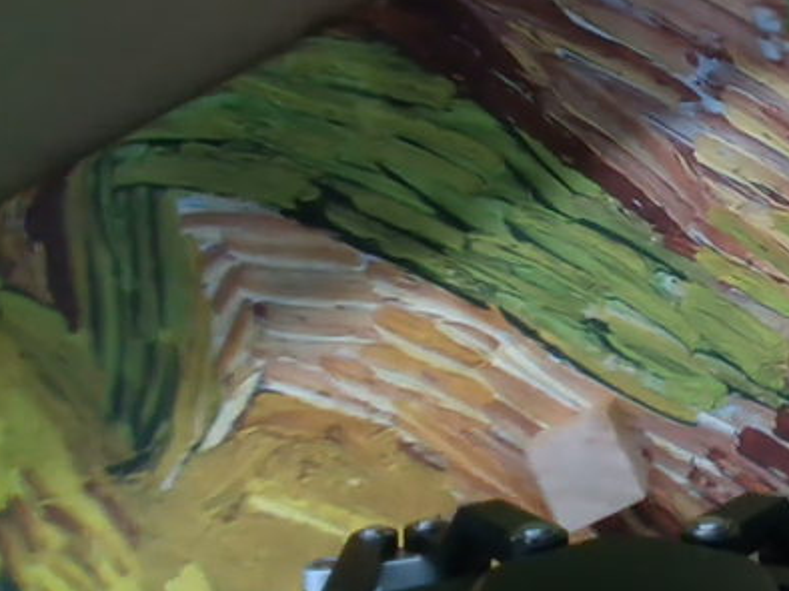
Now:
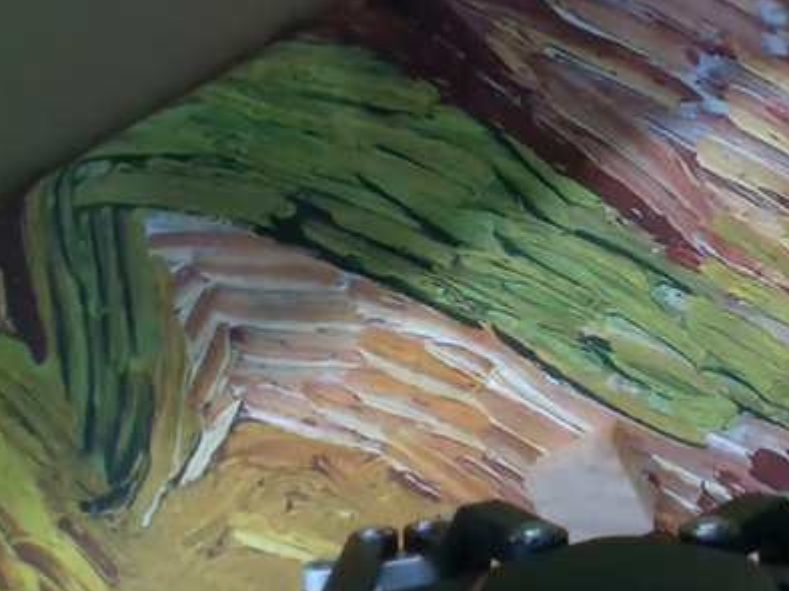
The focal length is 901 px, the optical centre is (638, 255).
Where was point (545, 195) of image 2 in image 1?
[552, 185]
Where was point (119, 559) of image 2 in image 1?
[140, 521]
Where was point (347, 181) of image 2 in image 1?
[368, 168]
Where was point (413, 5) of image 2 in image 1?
[434, 6]
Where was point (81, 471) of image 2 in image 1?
[108, 437]
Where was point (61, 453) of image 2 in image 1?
[90, 419]
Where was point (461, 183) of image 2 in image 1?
[474, 172]
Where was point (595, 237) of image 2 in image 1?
[598, 225]
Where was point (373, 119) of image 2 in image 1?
[394, 111]
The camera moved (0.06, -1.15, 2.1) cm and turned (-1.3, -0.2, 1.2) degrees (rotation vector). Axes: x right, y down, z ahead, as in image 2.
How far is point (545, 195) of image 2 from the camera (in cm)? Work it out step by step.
Match in image 1: (552, 185)
Lens distortion: small
Corrected for the turn = (552, 185) rotated by (1.3, 0.2, -1.2) degrees = (553, 166)
Disparity in y = 166 - 195 = -29 px
Pixels from centre = 166 - 255 = -89 px
Depth = (focal length · move down - pixels from centre · move ahead) / disparity = (901 · (-1.15) - (-89) · 2.1) / (-29) = (-1036.15 - (-186.9)) / (-29) = -849.25 / (-29) = 29.3 cm
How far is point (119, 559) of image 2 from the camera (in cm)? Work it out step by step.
Match in image 1: (140, 521)
Lens distortion: small
Corrected for the turn = (140, 521) rotated by (1.3, 0.2, -1.2) degrees = (153, 509)
Disparity in y = 509 - 559 = -50 px
Pixels from centre = 509 - 255 = 254 px
Depth = (focal length · move down - pixels from centre · move ahead) / disparity = (901 · (-1.15) - 254 · 2.1) / (-50) = (-1036.15 - 533.4) / (-50) = -1569.55 / (-50) = 31.4 cm
